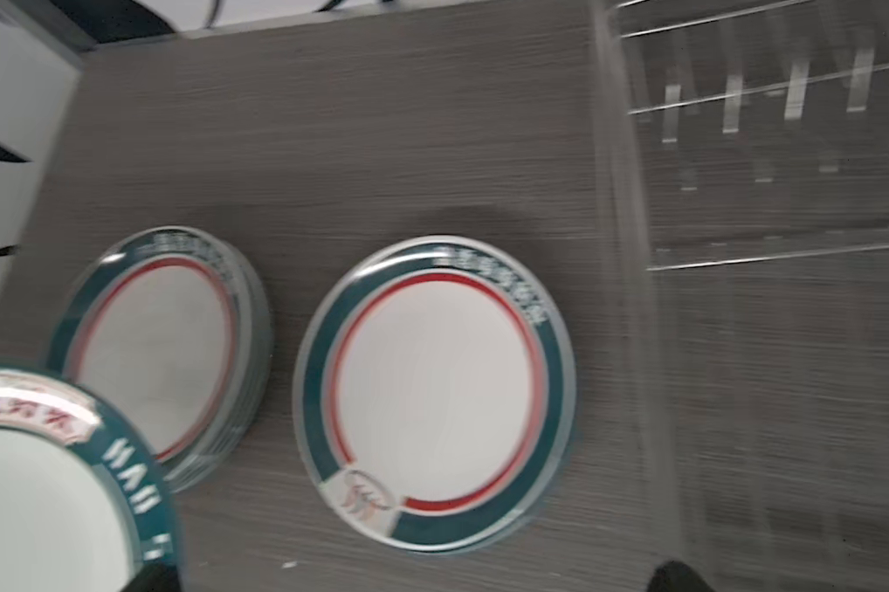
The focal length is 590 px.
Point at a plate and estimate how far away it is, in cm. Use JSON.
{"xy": [434, 386], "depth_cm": 37.8}
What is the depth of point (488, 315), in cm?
37.8
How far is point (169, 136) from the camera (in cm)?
60.3
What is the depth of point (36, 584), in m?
0.24
